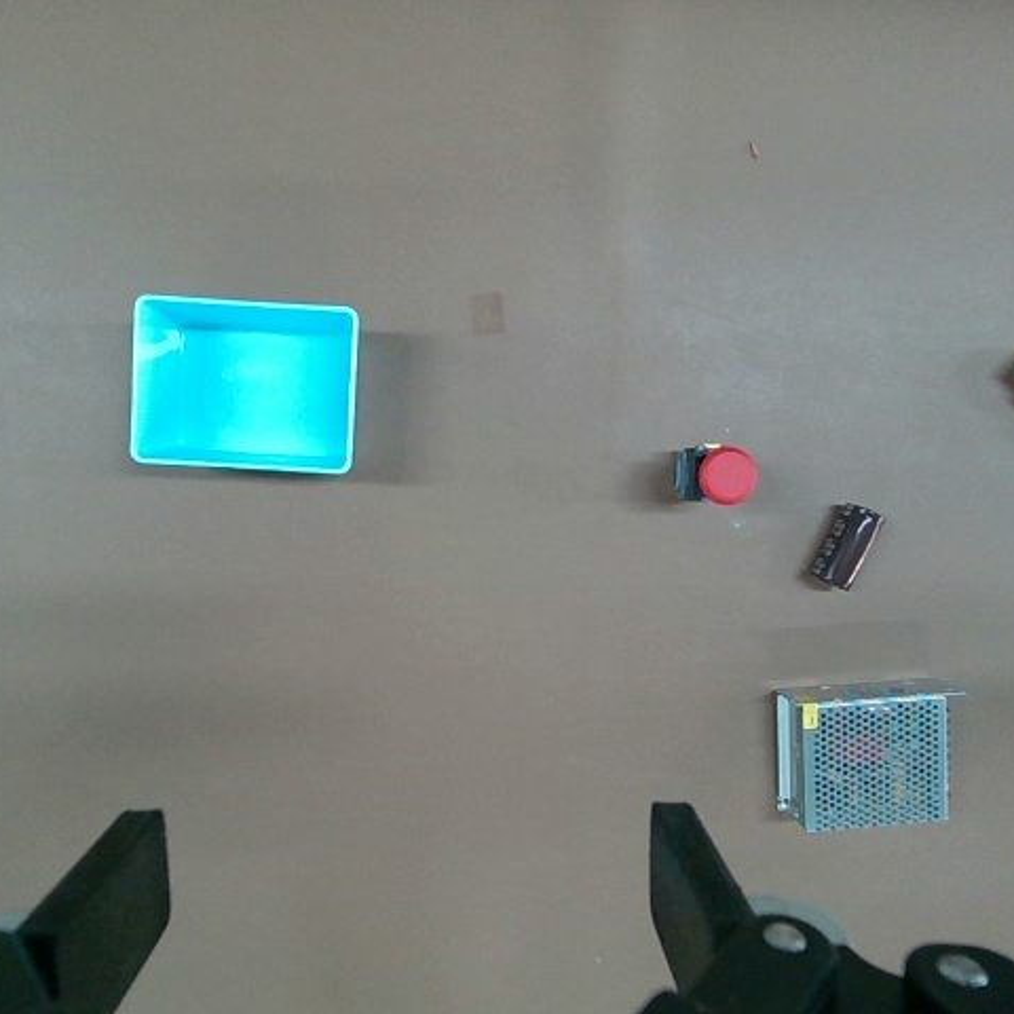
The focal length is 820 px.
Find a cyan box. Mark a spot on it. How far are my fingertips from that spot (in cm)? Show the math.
Where the fingertips would meet: at (413, 825), depth ≈ 16.4 cm
Cyan box: at (246, 383), depth ≈ 59.7 cm
Forward = object depth - fingertip depth = 59.7 - 16.4 = 43.3 cm
Right of the fingertips ≈ -14.9 cm
Down from the fingertips ≈ -15.9 cm
Distance = √(forward² + right² + down²) = √(43.3² + (-14.9)² + (-15.9)²) = 48.5 cm
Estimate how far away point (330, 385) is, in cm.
59.9
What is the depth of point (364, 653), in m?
0.617
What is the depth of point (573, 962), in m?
0.642
